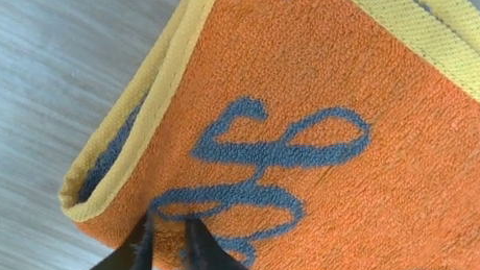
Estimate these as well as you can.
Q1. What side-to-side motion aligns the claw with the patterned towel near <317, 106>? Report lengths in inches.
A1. 1.9 in to the right

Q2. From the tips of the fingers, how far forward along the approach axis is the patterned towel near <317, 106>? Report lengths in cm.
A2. 1.9 cm

